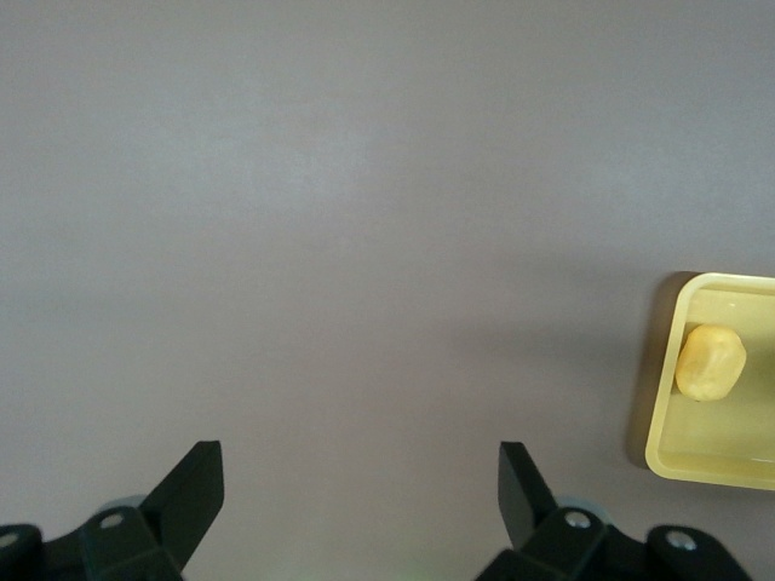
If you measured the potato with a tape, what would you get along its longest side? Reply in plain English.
I make the potato about 8.9 centimetres.
